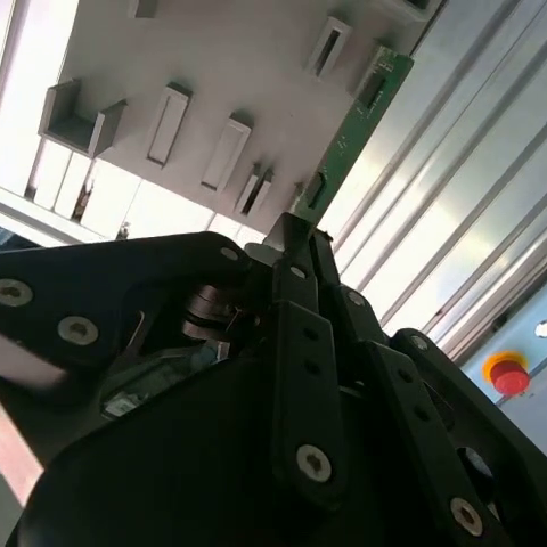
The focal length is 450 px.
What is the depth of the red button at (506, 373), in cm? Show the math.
Real size: about 3.0 cm
Endpoints: (501, 361), (517, 394)
Size in pixels = sqrt((517 - 501)^2 + (394 - 361)^2) = 37 px
Distance = focal length * real size / size in pixels = 450 * 3.0 / 37 = 36.5 cm
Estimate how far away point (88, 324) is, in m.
0.076
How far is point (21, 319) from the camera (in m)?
0.071
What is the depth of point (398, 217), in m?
0.362
